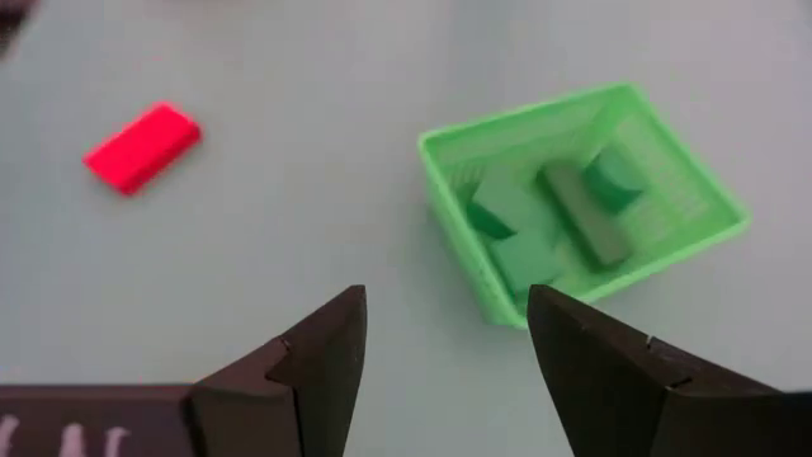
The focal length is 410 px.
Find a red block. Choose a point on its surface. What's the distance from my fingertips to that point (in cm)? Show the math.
Where the fingertips would meet: pixel (447, 300), depth ~ 10.9 cm
Red block: pixel (154, 140), depth ~ 24.7 cm
Ahead = object depth - fingertip depth = 24.7 - 10.9 = 13.8 cm
Right of the fingertips ~ -16.5 cm
Down from the fingertips ~ -7.3 cm
Distance = sqrt(ahead**2 + right**2 + down**2) = sqrt(13.8**2 + (-16.5)**2 + (-7.3)**2) = 22.7 cm
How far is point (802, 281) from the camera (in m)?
0.27
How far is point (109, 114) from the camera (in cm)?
26.8
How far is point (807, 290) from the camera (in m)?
0.27
